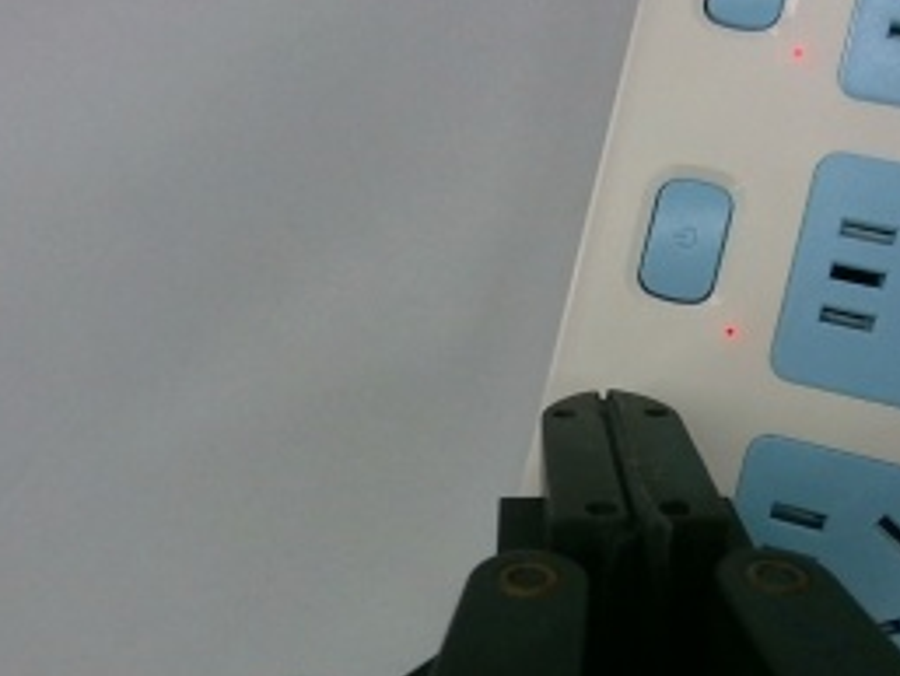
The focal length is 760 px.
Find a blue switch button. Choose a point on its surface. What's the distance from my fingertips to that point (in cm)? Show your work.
Where the fingertips would meet: pixel (607, 453), depth ~ 11.4 cm
Blue switch button: pixel (684, 239), depth ~ 11.5 cm
Ahead = object depth - fingertip depth = 11.5 - 11.4 = 0.1 cm
Right of the fingertips ~ 1.2 cm
Down from the fingertips ~ -3.2 cm
Distance = sqrt(ahead**2 + right**2 + down**2) = sqrt(0.1**2 + 1.2**2 + (-3.2)**2) = 3.4 cm
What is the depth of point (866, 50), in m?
0.110
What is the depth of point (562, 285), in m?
0.148
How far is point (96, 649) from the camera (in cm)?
16.2
